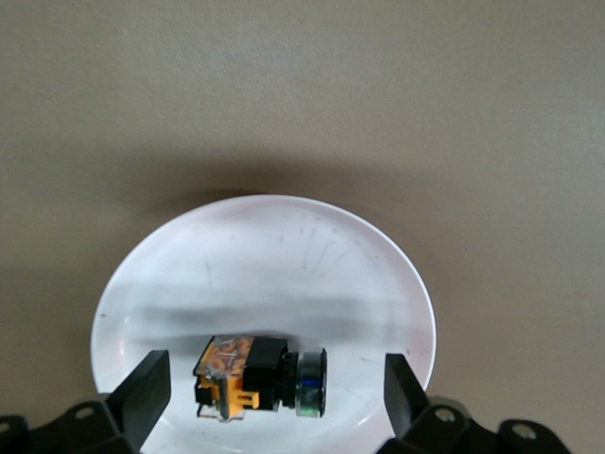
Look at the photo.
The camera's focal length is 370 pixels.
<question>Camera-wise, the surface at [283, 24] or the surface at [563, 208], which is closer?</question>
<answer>The surface at [283, 24]</answer>
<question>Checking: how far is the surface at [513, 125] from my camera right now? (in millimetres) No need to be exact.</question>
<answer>196mm</answer>
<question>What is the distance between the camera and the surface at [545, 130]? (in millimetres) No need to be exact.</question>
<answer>198mm</answer>
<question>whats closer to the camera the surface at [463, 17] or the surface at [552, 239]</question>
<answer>The surface at [463, 17]</answer>
